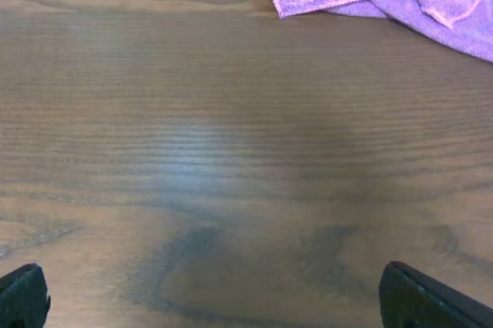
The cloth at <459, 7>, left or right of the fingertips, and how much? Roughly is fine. 20 centimeters right
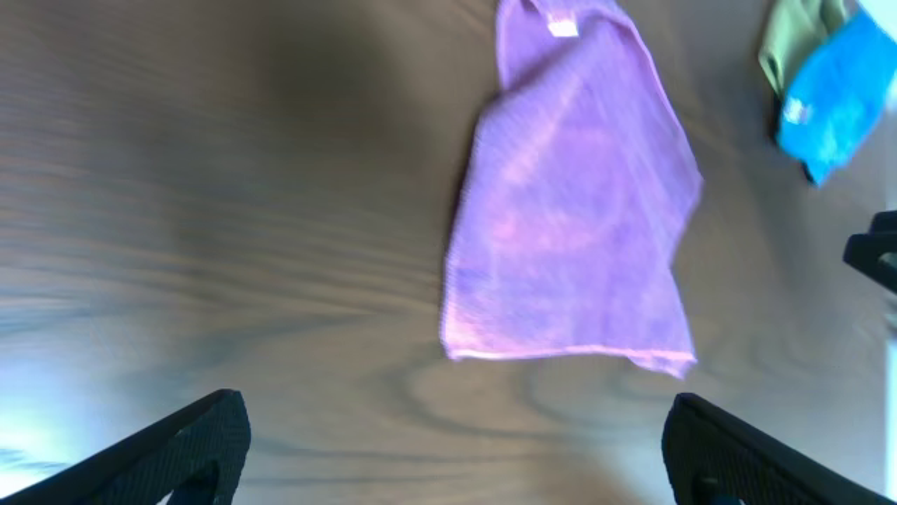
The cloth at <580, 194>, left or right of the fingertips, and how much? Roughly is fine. 9 centimeters right
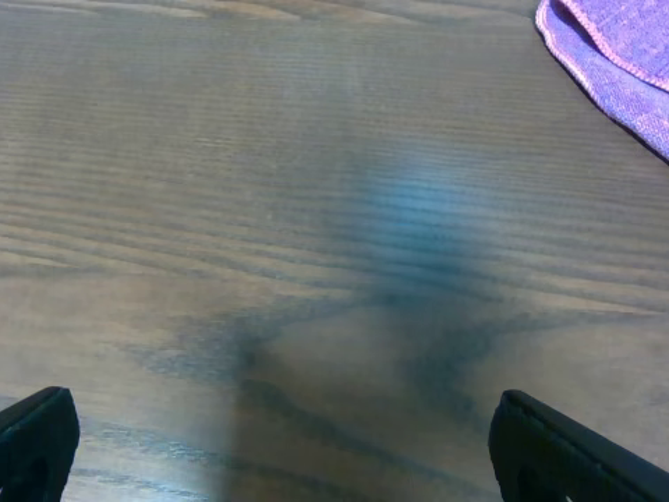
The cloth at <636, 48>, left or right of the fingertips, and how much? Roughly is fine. 20 centimeters right
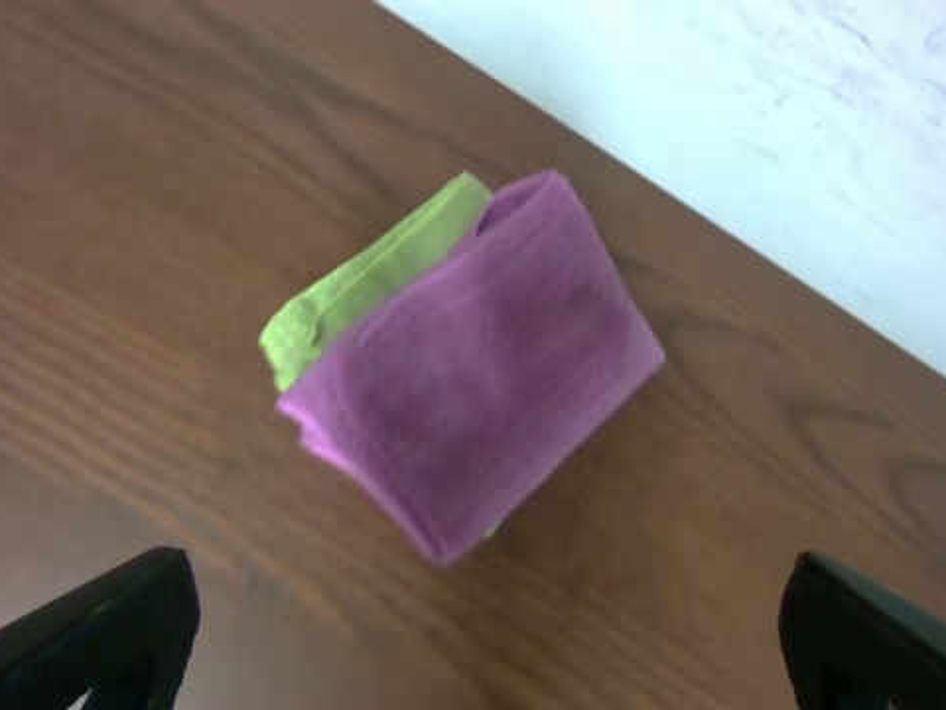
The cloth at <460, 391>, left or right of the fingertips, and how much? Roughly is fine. 1 centimeter left
